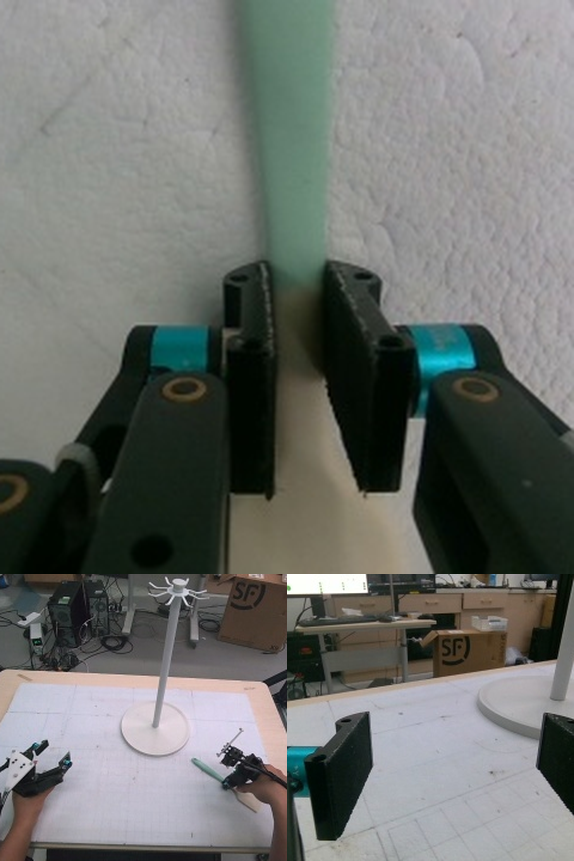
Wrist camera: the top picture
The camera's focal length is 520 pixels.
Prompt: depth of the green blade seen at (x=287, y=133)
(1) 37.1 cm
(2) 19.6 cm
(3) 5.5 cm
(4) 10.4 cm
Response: 4

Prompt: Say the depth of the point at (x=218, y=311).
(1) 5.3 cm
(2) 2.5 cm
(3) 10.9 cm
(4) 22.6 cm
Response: 3

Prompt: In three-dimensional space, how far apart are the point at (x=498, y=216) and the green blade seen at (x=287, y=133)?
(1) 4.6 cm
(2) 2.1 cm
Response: 1

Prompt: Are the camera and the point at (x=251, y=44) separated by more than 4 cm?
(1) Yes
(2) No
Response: 1

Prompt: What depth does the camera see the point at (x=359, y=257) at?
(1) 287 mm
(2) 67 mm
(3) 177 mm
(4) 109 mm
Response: 4

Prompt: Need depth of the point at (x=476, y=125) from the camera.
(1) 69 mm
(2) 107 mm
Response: 2

